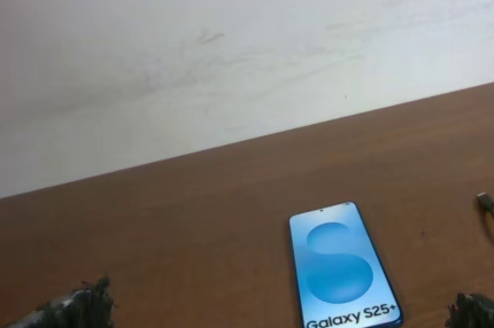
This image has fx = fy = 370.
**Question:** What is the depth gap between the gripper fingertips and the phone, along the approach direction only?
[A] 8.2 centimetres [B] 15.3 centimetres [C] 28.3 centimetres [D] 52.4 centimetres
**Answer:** [B] 15.3 centimetres

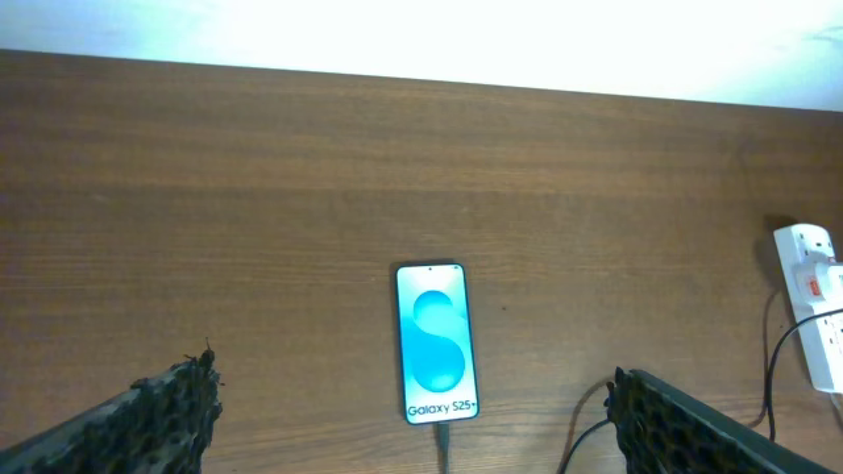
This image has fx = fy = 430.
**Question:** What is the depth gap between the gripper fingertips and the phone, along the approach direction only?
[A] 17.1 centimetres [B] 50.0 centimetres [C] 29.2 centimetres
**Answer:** [C] 29.2 centimetres

